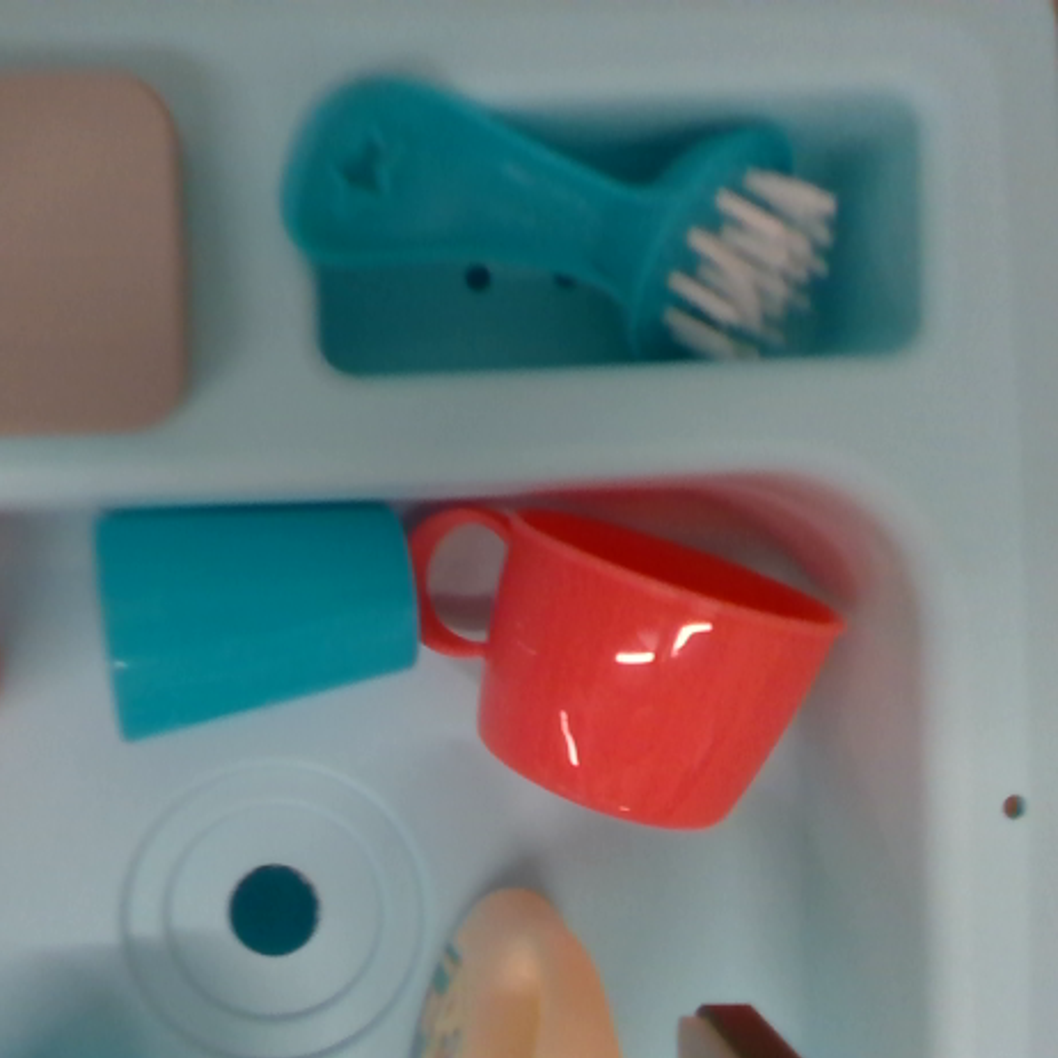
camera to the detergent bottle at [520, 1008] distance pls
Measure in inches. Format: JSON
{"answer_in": 8.9}
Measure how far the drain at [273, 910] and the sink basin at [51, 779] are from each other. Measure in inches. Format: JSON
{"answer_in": 2.0}
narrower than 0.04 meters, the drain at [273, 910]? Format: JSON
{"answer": true}
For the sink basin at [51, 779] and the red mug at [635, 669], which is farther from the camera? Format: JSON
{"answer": "sink basin"}
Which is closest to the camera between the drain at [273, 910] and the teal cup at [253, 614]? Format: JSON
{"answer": "teal cup"}
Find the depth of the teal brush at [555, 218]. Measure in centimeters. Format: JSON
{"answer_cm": 21.6}
